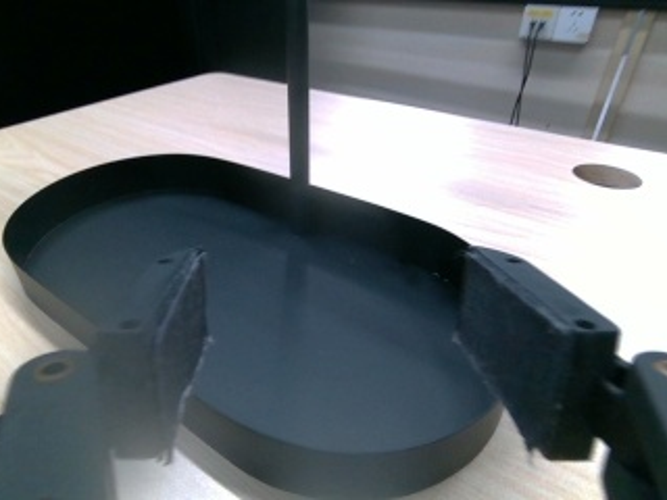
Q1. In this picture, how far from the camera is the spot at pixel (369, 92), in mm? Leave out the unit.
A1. 1612

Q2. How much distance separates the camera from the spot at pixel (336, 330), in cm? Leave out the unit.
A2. 22.3

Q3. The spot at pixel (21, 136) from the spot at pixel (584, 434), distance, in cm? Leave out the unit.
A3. 53.3

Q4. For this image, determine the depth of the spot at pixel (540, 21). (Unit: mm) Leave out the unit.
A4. 1262

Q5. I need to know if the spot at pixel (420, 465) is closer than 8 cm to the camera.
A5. no

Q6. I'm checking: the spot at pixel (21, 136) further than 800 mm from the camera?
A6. no

